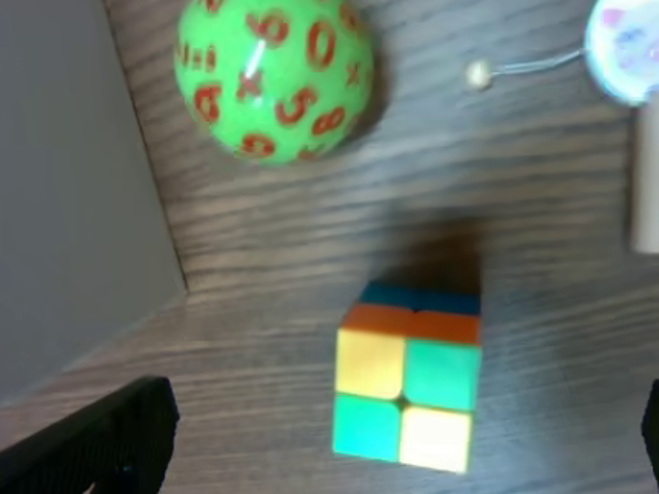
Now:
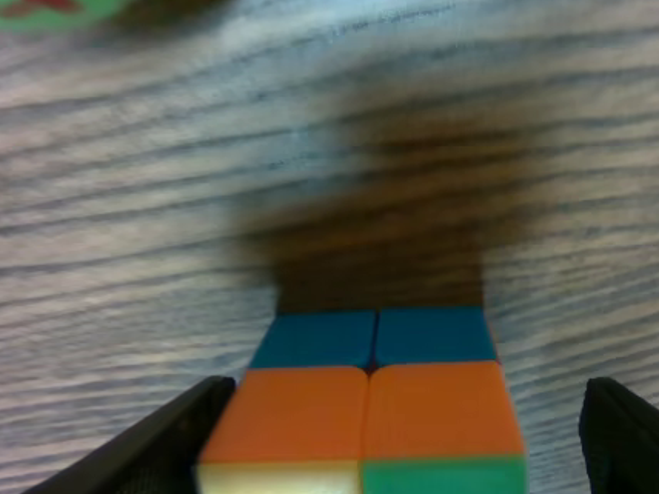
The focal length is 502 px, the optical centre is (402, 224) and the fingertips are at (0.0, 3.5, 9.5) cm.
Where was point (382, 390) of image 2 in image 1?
[419, 317]
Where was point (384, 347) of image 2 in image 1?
[423, 303]
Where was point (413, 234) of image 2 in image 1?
[452, 257]
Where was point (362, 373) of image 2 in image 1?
[412, 311]
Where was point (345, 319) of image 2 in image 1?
[407, 291]
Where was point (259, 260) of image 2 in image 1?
[367, 268]
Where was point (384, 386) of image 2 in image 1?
[420, 316]
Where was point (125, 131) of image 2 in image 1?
[308, 199]
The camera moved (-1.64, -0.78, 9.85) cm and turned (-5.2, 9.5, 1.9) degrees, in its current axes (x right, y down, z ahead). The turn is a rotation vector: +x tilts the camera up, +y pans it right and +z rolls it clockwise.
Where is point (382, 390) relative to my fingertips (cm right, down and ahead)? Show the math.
Same point in image 1: (419, 317)
Lens distortion: small
Corrected for the turn = (419, 317) rotated by (5.2, -9.5, -1.9) degrees = (338, 272)
Disparity in y = 272 - 390 = -118 px
Pixels from centre = 272 - 224 = 48 px
Depth = (focal length * move down - pixels from centre * move ahead) / disparity = (502 * (-0.78) - 48 * 9.85) / (-118) = (-391.56 - 472.8) / (-118) = -864.36 / (-118) = 7.3 cm
Right of the camera = (x - centre x) * depth / focal length = (382 - 402) * 7.3 / 502 = -0.3 cm
Down from the camera = (y - centre y) * depth / focal length = (390 - 224) * 7.3 / 502 = 2.4 cm
Offset = (right, down, depth) - fingertips = (-0.3, 2.4, 7.3) - (0.0, 3.5, 9.5) = (-0.3, -1.1, -2.2) cm
Is that point where the fingertips would close? no
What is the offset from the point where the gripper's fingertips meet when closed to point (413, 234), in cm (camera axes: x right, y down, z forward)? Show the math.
Same point in image 1: (452, 257)
Lens distortion: small
Corrected for the turn = (452, 257) rotated by (5.2, -9.5, -1.9) degrees = (369, 211)
Disparity in x = 369 - 413 = -44 px
Pixels from centre = 369 - 402 = -33 px
Depth = (focal length * move right - pixels from centre * move ahead) / disparity = (502 * (-1.64) - (-33) * 9.85) / (-44) = (-823.28 - (-325.05)) / (-44) = -498.23 / (-44) = 11.3 cm
Right of the camera = (x - centre x) * depth / focal length = (413 - 402) * 11.3 / 502 = 0.2 cm
Down from the camera = (y - centre y) * depth / focal length = (234 - 224) * 11.3 / 502 = 0.2 cm
Offset = (right, down, depth) - fingertips = (0.2, 0.2, 11.3) - (0.0, 3.5, 9.5) = (0.2, -3.3, 1.8) cm
Is that point where the fingertips would close? no
